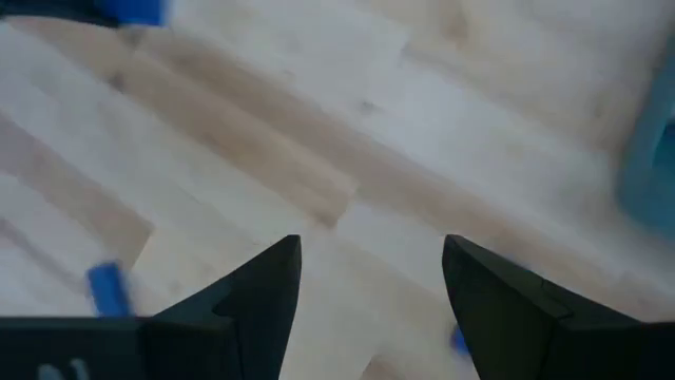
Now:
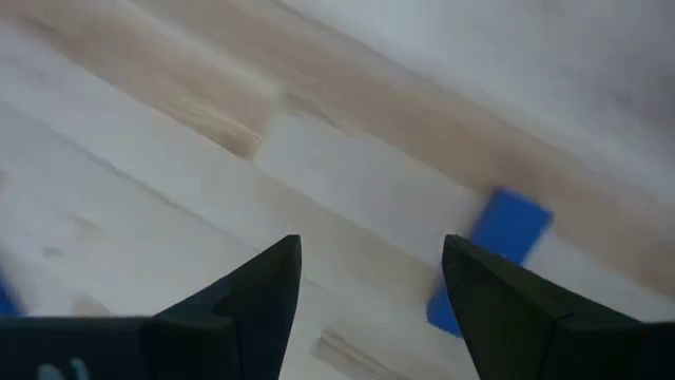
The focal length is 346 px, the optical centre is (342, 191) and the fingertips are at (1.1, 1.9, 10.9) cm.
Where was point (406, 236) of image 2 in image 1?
[433, 284]
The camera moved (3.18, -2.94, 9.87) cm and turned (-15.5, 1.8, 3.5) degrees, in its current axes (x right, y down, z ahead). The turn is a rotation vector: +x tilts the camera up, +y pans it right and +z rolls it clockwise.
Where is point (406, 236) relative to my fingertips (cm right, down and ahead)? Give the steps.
In image 1: (433, 284)
Lens distortion: small
With the camera's turn undone = (433, 284) rotated by (15.5, -1.8, -3.5) degrees = (421, 183)
Disparity in y = 183 - 236 = -53 px
Pixels from centre = 183 - 191 = -8 px
Depth = (focal length · move down - pixels from centre · move ahead) / disparity = (346 · (-2.94) - (-8) · 9.87) / (-53) = (-1017.24 - (-78.96)) / (-53) = -938.28 / (-53) = 17.7 cm
Right of the camera = (x - centre x) · depth / focal length = (406 - 342) · 17.7 / 346 = 3.3 cm
Down from the camera = (y - centre y) · depth / focal length = (236 - 191) · 17.7 / 346 = 2.3 cm
Offset = (right, down, depth) - fingertips = (3.3, 2.3, 17.7) - (1.1, 1.9, 10.9) = (2.2, 0.4, 6.8) cm
Between the fingers? no
